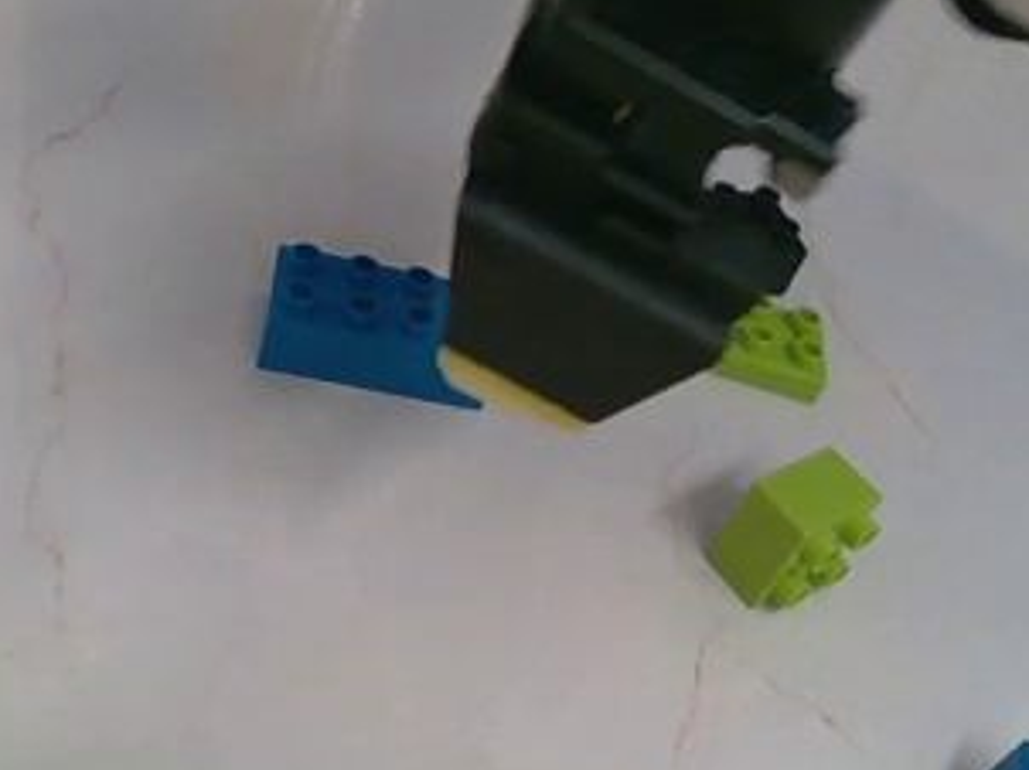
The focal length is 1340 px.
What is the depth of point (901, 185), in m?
0.514
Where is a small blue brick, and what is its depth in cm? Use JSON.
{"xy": [362, 321], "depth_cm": 35.4}
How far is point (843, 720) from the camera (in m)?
0.327
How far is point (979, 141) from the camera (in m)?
0.557
